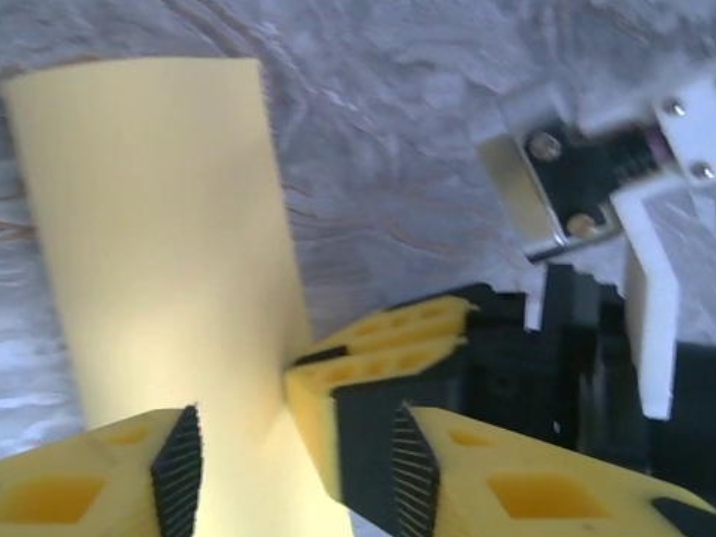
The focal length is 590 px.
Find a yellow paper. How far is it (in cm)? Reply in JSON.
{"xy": [149, 164], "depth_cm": 17.3}
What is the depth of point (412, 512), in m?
0.08
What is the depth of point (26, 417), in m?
0.16
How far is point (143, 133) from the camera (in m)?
0.17
